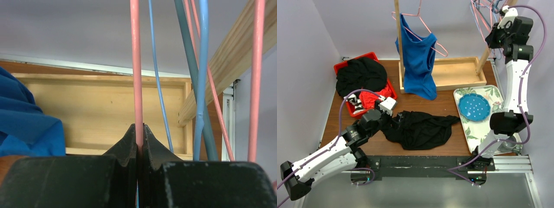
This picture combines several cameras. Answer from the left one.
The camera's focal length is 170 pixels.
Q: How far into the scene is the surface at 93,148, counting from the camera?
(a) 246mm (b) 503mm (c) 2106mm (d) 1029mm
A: b
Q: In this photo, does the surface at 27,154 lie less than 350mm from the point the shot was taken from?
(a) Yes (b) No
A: b
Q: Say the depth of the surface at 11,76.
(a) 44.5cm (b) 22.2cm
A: a
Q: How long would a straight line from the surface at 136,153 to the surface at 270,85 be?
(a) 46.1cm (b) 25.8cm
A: a
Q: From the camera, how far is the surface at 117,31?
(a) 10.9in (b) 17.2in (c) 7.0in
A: b
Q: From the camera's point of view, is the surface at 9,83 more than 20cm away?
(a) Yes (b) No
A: a
